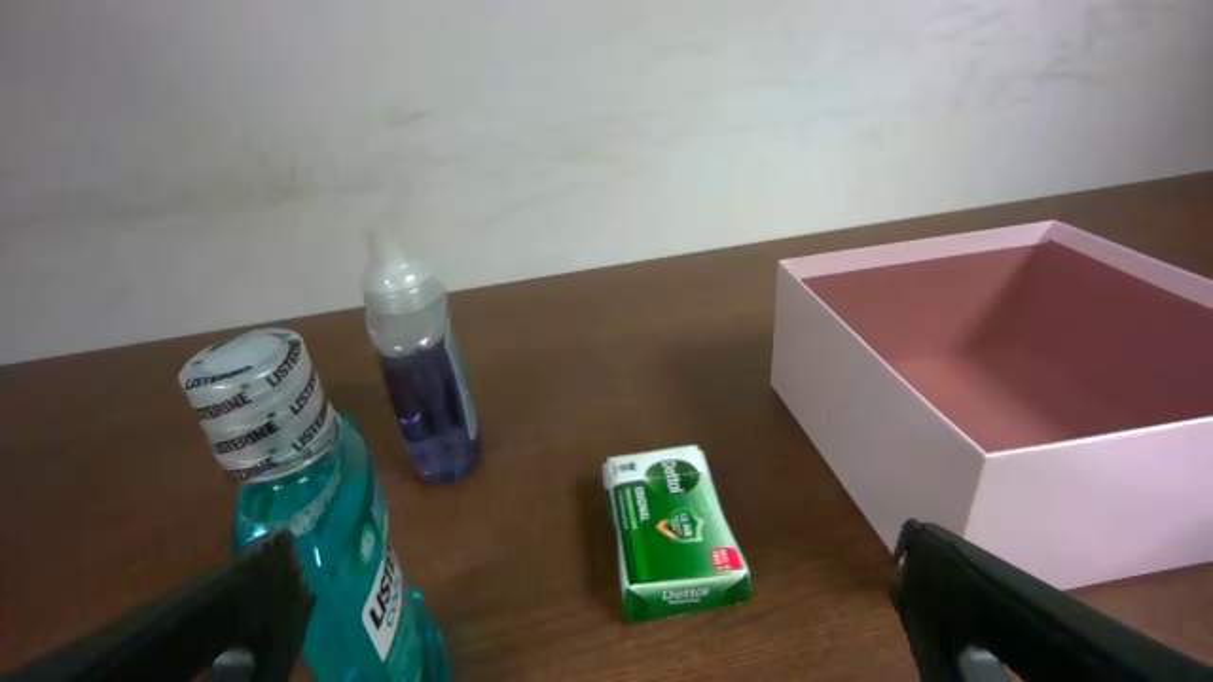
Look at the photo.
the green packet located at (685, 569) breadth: 52 millimeters
